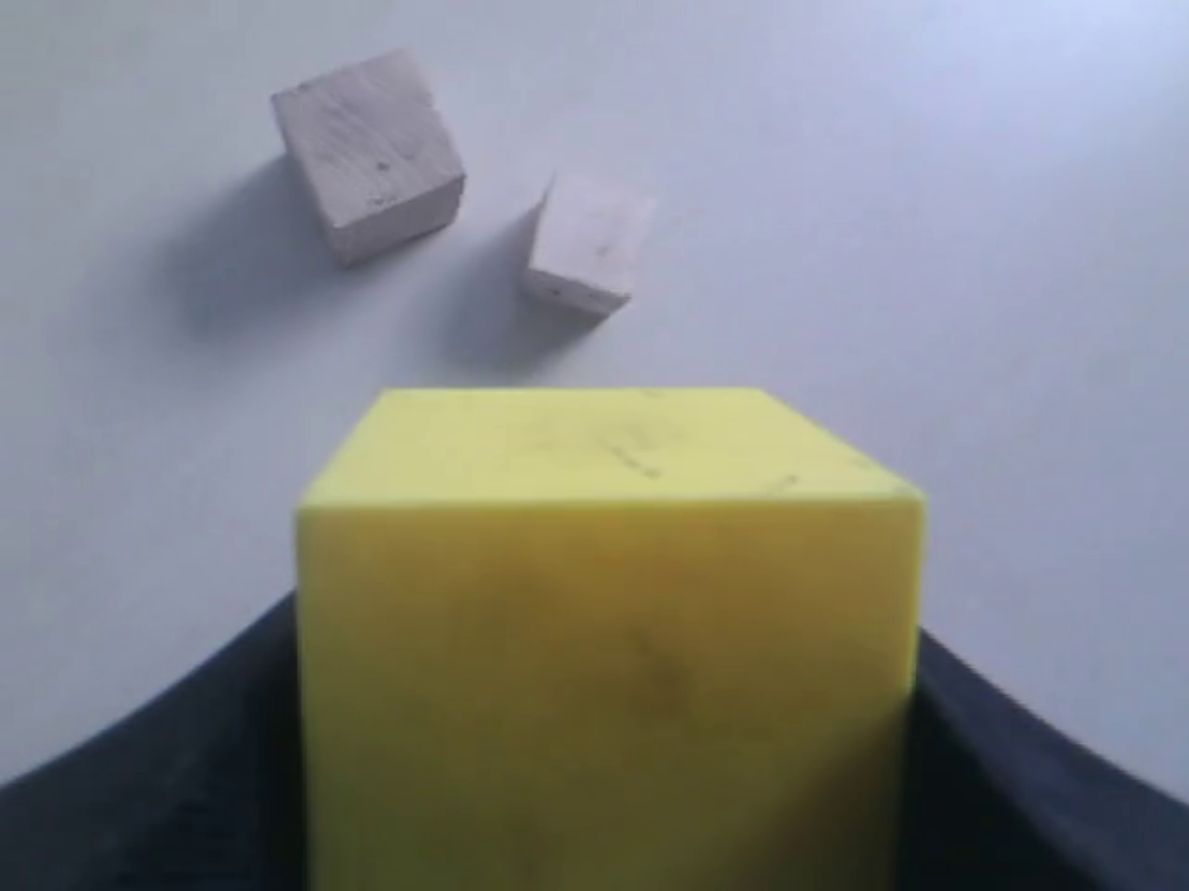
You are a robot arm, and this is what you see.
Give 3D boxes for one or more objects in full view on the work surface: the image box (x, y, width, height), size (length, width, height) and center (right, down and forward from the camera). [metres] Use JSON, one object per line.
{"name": "white wooden block", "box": [273, 50, 193, 215], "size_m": [0.054, 0.051, 0.050], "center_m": [-0.081, -0.100, 0.329]}
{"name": "white wooden block", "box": [526, 174, 130, 142], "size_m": [0.043, 0.039, 0.040], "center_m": [-0.006, -0.075, 0.350]}

